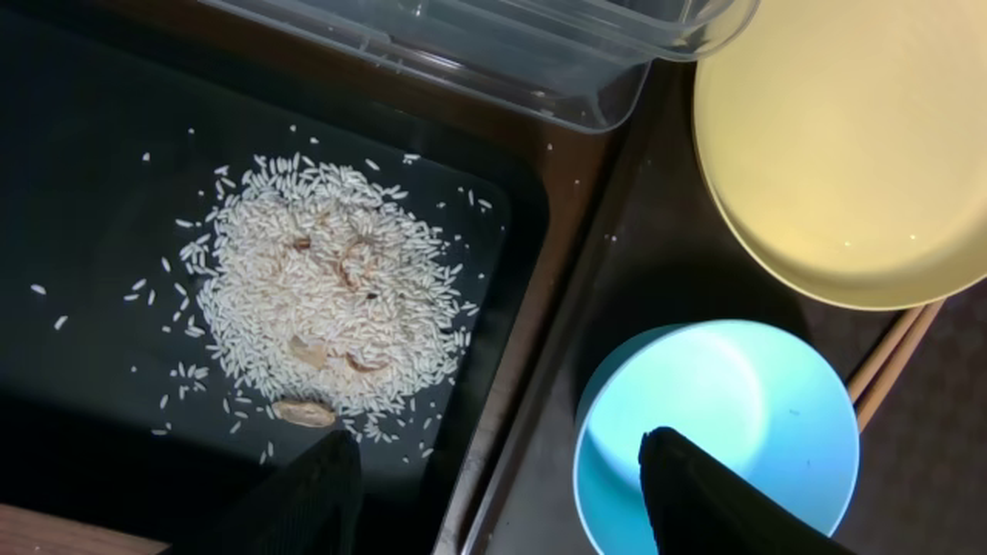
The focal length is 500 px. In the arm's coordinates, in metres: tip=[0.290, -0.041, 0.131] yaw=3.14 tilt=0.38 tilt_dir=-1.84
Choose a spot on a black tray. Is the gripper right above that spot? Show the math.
Black tray: pixel (101, 107)
Spot straight below the gripper: (463, 324)
Error right in the picture: about -0.153 m
Error up in the picture: about 0.094 m
Picture right, in the arm's axes = (cos(yaw), sin(yaw)) = (cos(3.14), sin(3.14)) = (-1.000, 0.002)
Picture up, in the arm's axes = (-sin(yaw), cos(yaw)) = (-0.002, -1.000)
Move = error right * picture right + error up * picture up = -0.153 * (-1.000, 0.002) + 0.094 * (-0.002, -1.000) = (0.153, -0.094) m
New position = tip + move = (0.290, -0.041) + (0.153, -0.094) = (0.443, -0.135) m
Distance to move = sqrt(0.153^2 + (-0.094)^2) = 0.180 m
Lined up (within 0.02 m)? 0.180 >= 0.02, so no
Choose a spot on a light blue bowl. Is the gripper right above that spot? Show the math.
Light blue bowl: pixel (728, 380)
Spot straight below the gripper: (463, 324)
Error right in the picture: about 0.128 m
Error up in the picture: about -0.028 m
Picture right, in the arm's axes = (cos(yaw), sin(yaw)) = (cos(3.14), sin(3.14)) = (-1.000, 0.002)
Picture up, in the arm's axes = (-sin(yaw), cos(yaw)) = (-0.002, -1.000)
Move = error right * picture right + error up * picture up = 0.128 * (-1.000, 0.002) + (-0.028) * (-0.002, -1.000) = (-0.128, 0.028) m
New position = tip + move = (0.290, -0.041) + (-0.128, 0.028) = (0.162, -0.013) m
Distance to move = sqrt((-0.128)^2 + 0.028^2) = 0.131 m
Lined up (within 0.02 m)? 0.131 >= 0.02, so no
